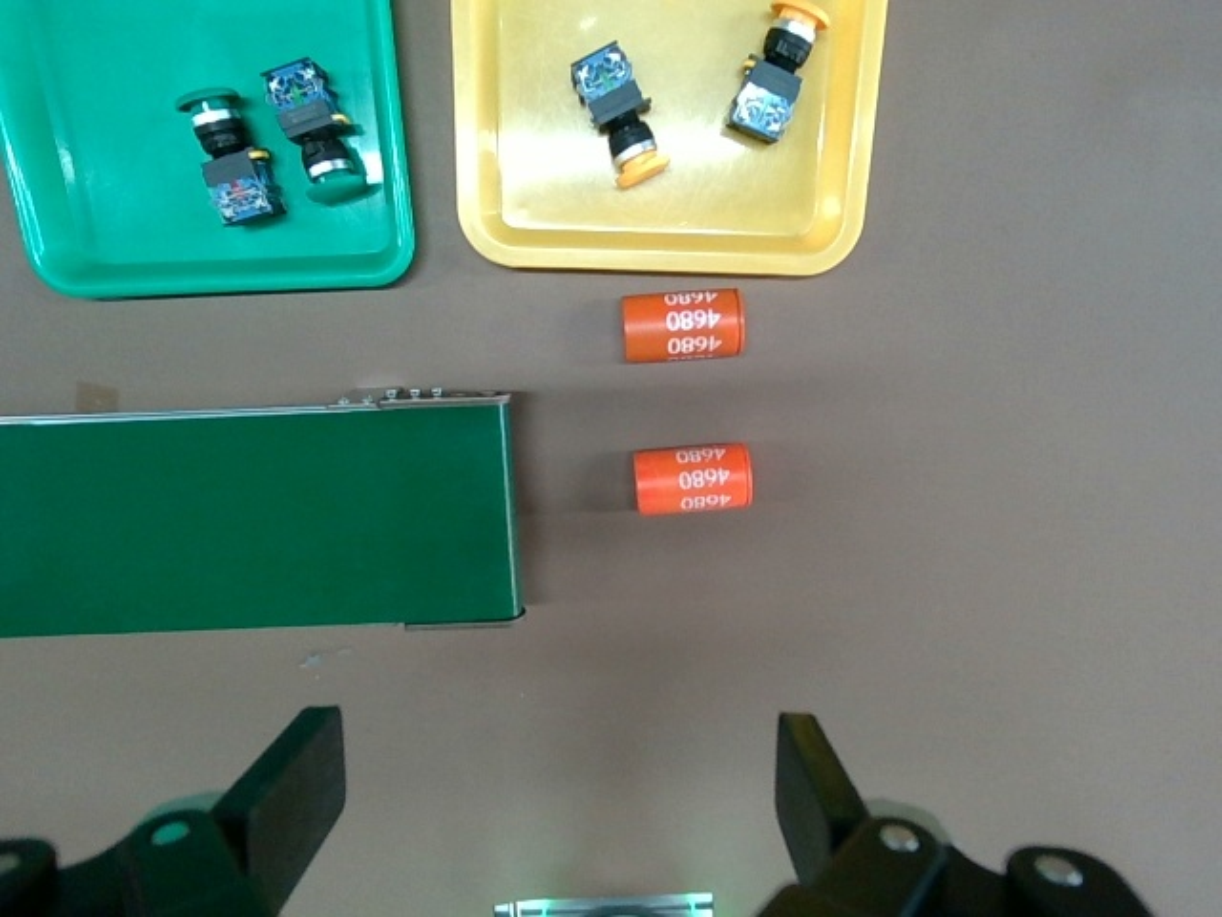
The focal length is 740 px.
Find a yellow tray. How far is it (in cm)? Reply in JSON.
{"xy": [669, 213], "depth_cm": 50.5}
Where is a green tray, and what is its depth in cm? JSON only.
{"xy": [115, 268], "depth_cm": 50.0}
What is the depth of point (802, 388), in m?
0.54
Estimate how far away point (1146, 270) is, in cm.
52.2
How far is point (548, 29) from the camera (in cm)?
47.2
